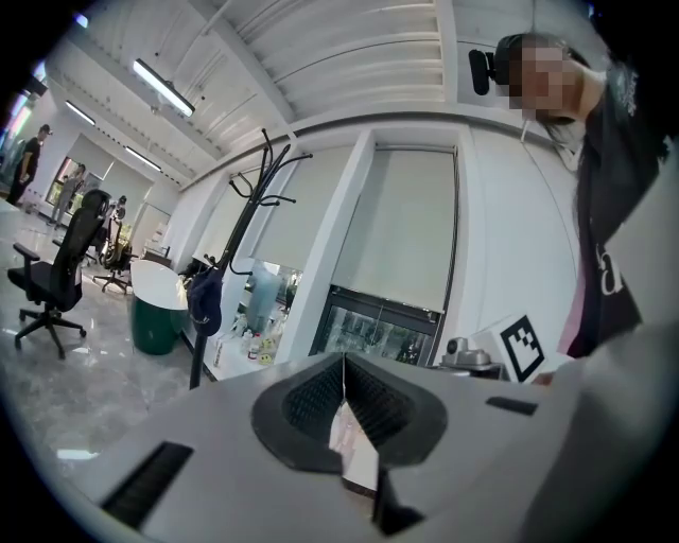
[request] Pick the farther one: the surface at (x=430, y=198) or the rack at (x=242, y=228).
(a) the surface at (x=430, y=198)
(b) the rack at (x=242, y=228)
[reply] a
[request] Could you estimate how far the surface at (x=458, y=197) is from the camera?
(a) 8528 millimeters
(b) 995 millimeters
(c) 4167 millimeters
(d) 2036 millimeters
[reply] b
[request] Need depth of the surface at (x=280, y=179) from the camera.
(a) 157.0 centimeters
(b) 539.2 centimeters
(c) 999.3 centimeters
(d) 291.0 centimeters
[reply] a
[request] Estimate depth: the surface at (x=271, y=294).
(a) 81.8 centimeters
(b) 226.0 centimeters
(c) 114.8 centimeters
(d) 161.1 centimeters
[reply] d
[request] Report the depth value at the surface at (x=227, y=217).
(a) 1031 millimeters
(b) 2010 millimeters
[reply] b
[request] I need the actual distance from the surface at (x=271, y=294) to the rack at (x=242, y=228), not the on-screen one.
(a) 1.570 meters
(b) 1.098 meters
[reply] b
